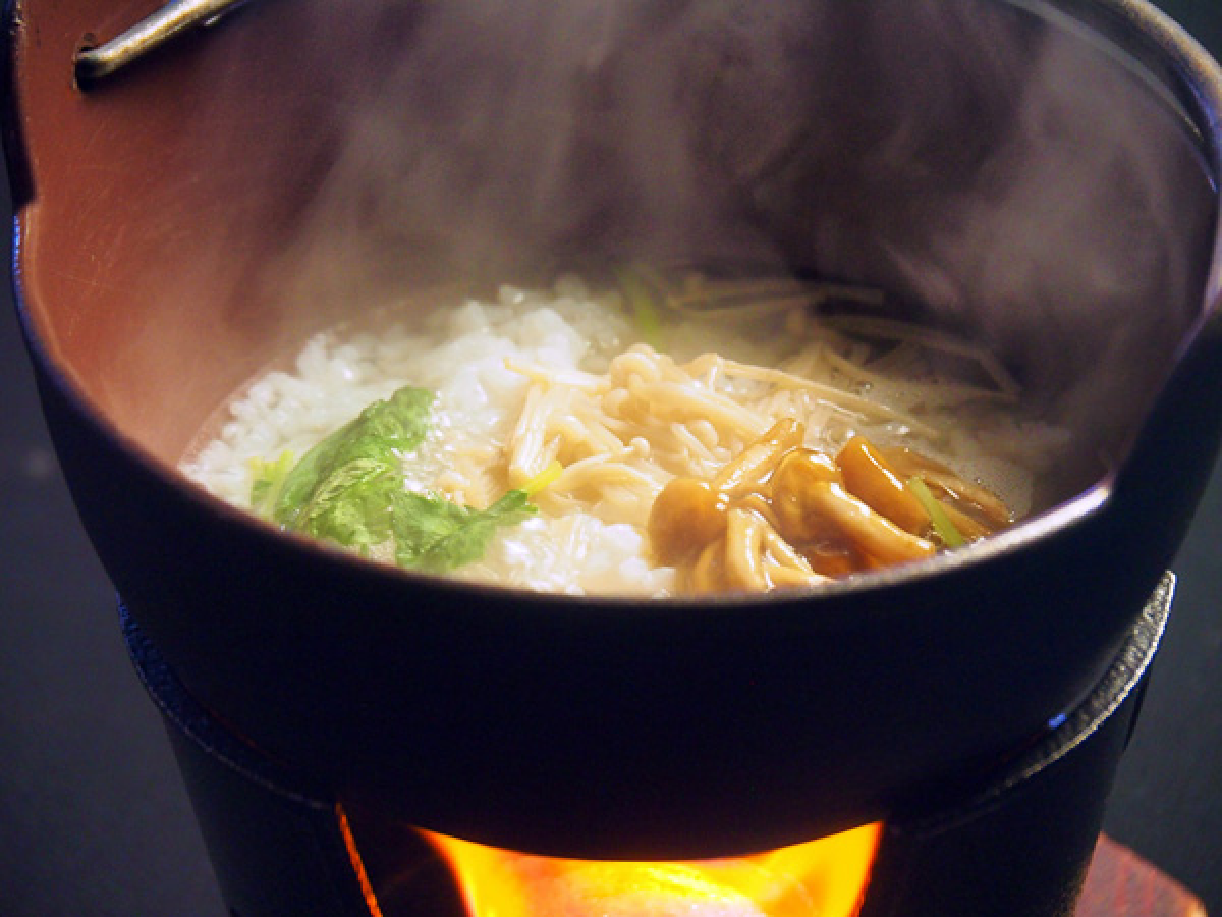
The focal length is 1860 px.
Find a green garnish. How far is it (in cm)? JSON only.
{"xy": [377, 494], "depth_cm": 25.8}
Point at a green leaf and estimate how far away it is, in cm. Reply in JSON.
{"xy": [355, 473], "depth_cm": 26.2}
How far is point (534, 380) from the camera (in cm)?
28.6
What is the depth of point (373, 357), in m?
0.308
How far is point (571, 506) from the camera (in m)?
0.266
